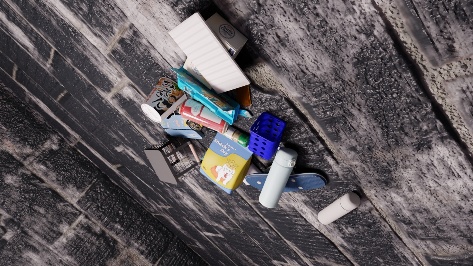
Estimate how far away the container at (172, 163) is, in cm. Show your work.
Edge pixels: (154, 170), (195, 148)
Actual size: about 19.9 cm
Size in pixels = sqrt((195 - 154)^2 + (170 - 148)^2) = 47 px
Focal length: about 340 px
Depth = focal length * actual size / size in pixels = 340 * 19.9 / 47 = 144.0 cm
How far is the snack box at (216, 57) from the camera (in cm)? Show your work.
Edge pixels: (217, 13), (217, 93)
Actual size: about 21.1 cm
Size in pixels = 93 - 13 = 80 px
Depth = focal length * actual size / size in pixels = 340 * 21.1 / 80 = 89.7 cm
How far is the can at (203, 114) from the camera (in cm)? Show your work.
Edge pixels: (180, 105), (228, 124)
Actual size: about 16.8 cm
Size in pixels = sqrt((228 - 180)^2 + (124 - 105)^2) = 52 px
Depth = focal length * actual size / size in pixels = 340 * 16.8 / 52 = 109.8 cm
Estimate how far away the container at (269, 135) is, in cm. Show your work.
Edge pixels: (275, 116), (256, 154)
Actual size: about 13.0 cm
Size in pixels = sqrt((275 - 256)^2 + (154 - 116)^2) = 42 px
Depth = focal length * actual size / size in pixels = 340 * 13.0 / 42 = 105.2 cm
